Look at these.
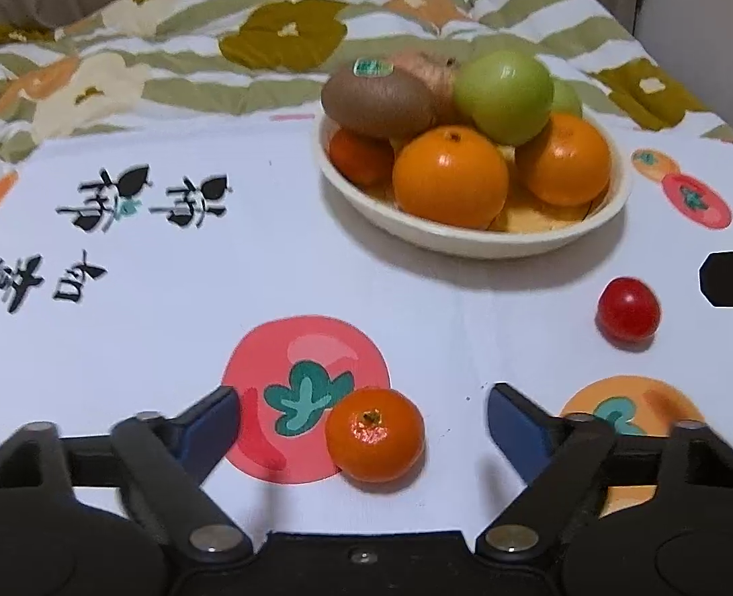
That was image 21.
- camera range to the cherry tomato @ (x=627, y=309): 22 centimetres.
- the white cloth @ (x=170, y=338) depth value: 24 centimetres.
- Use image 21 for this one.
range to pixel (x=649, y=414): 20 centimetres.
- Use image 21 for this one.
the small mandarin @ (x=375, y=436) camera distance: 18 centimetres.
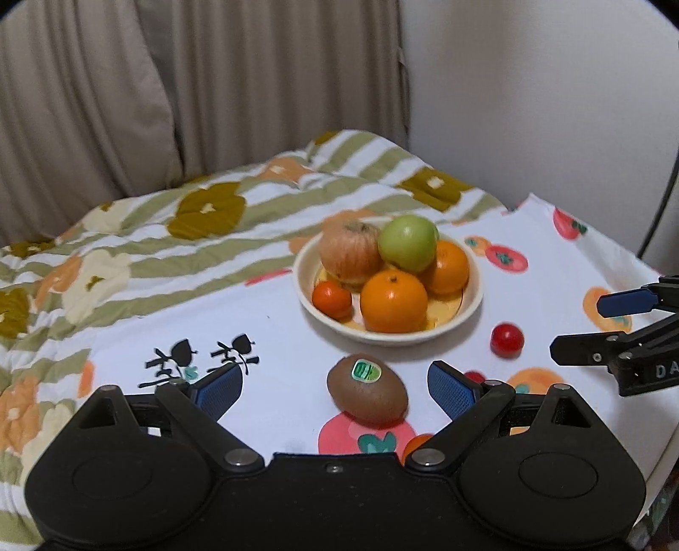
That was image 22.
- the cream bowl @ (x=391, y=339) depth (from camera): 25 centimetres.
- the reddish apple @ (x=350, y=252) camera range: 31 centimetres.
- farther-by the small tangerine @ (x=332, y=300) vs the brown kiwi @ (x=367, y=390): 7 centimetres.
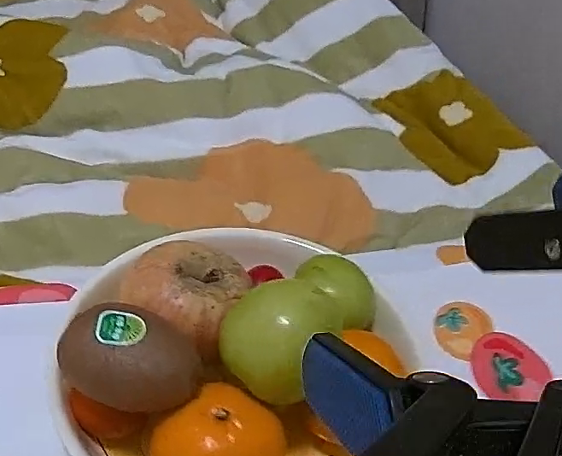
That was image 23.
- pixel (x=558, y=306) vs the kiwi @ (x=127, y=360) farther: Pixel (x=558, y=306).
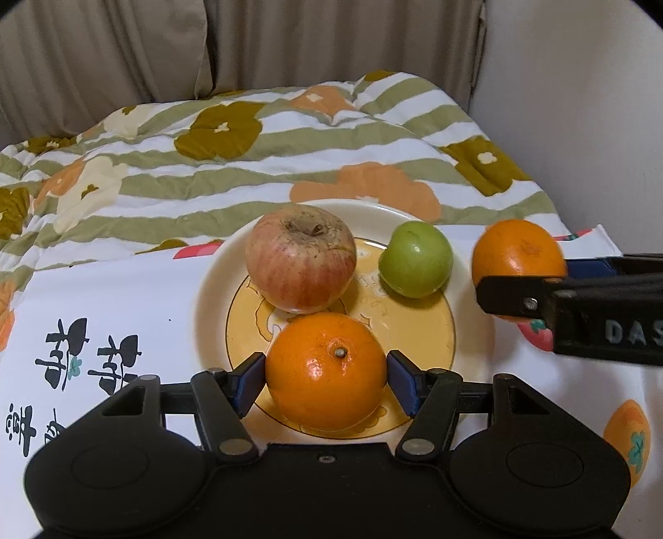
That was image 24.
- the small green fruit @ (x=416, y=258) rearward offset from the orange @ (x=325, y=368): 7 centimetres.
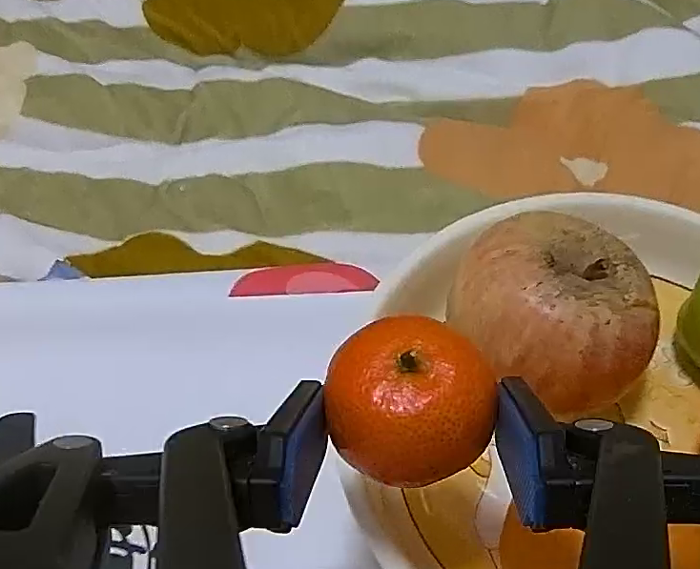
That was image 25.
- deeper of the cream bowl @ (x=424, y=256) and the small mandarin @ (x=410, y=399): The cream bowl.
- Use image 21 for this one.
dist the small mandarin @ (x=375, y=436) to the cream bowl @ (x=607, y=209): 17 centimetres.
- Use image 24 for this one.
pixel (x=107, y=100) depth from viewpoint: 84 centimetres.
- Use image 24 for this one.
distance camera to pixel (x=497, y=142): 97 centimetres.
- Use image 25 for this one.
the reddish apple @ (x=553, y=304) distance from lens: 21 centimetres.
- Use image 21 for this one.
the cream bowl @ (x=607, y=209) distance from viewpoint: 24 centimetres.
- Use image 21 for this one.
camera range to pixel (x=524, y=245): 23 centimetres.
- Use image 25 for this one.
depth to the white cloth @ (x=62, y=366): 28 centimetres.
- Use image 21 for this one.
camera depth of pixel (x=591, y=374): 22 centimetres.
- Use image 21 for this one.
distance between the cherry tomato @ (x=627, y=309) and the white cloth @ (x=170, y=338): 22 centimetres.
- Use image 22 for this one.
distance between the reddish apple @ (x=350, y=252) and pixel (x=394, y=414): 16 centimetres.
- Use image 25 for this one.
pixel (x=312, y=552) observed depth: 23 centimetres.
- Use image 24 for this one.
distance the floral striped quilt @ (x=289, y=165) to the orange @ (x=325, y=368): 60 centimetres.
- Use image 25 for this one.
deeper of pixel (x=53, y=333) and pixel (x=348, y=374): Pixel (x=53, y=333).
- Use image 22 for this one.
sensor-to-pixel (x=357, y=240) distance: 30 centimetres.
